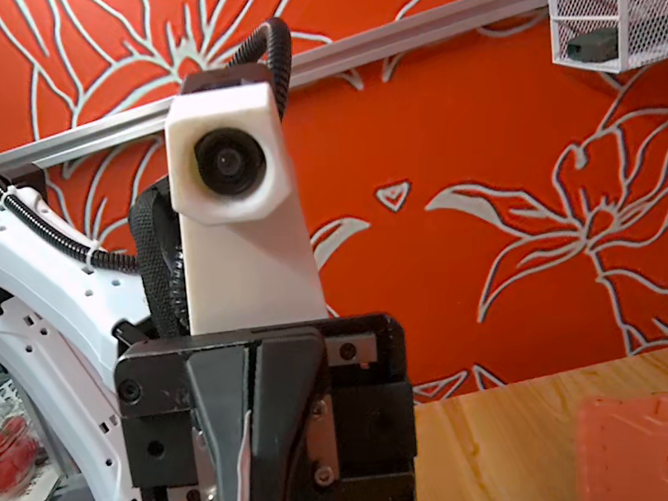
So how far away from us is pixel (300, 238) in this picture? (Unit: mm)
Around 198 mm
farther from camera: pixel (660, 223) than pixel (196, 217)?
Yep
How far do you reckon pixel (196, 217) is from pixel (326, 387)? (Unit: mm)
Around 67 mm
What depth would a depth sensor at the camera report for pixel (312, 483)? (Unit: mm)
Around 174 mm
Pixel (326, 387) — depth? (Unit: mm)
Around 176 mm
Give the depth of pixel (358, 361) relative to the camera. (Unit: mm)
Around 185 mm
Find the distance between pixel (53, 44) and the camera. (Unit: mm)
Around 651 mm
